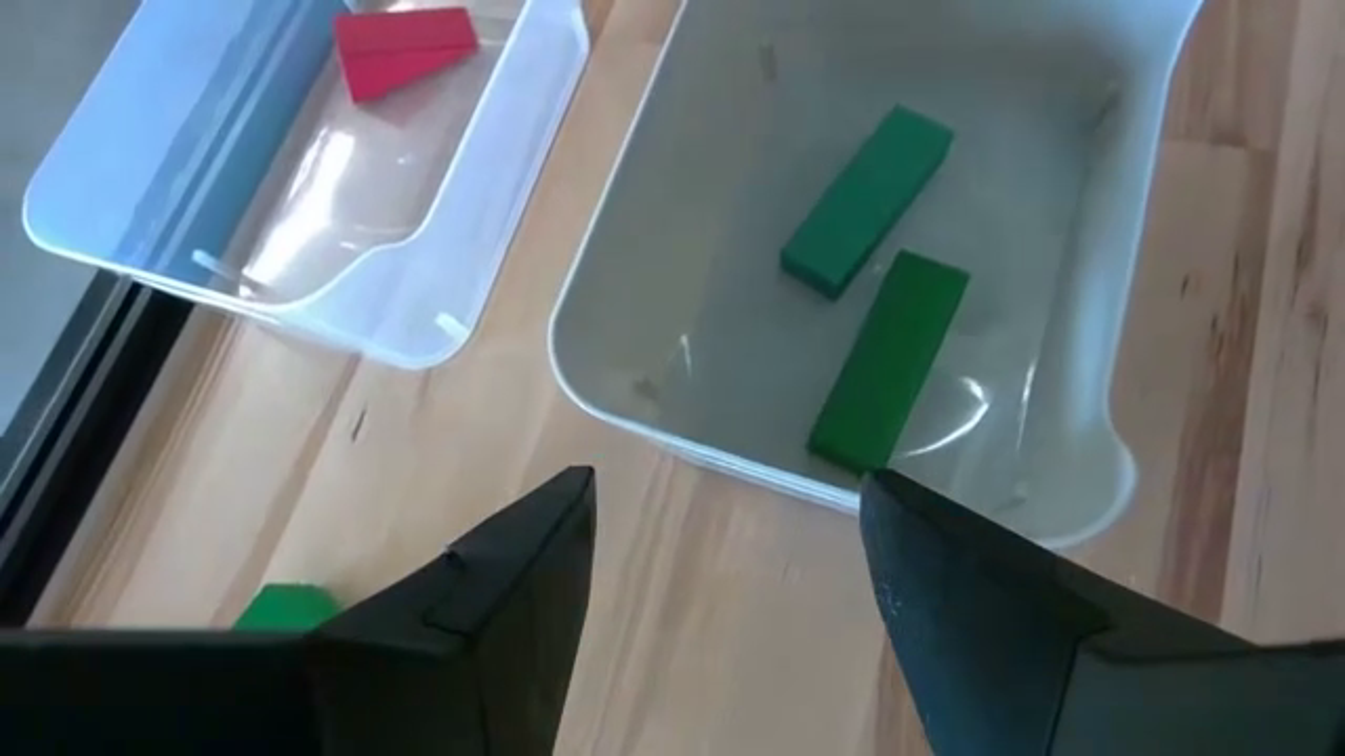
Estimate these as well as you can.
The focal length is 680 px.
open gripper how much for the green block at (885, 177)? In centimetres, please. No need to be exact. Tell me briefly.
The real-world width of the green block at (885, 177) is close to 3cm.
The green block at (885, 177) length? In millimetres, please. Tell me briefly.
Based on the photo, the length of the green block at (885, 177) is estimated at 75mm.
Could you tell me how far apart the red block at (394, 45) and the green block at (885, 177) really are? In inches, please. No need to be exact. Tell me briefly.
The Euclidean distance from the red block at (394, 45) to the green block at (885, 177) measures 9in.
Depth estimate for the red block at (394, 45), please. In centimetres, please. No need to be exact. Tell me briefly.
Along the camera's viewing axis, the red block at (394, 45) is 31cm out.
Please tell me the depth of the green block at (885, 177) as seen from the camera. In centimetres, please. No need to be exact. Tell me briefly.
The depth of the green block at (885, 177) is 24cm.
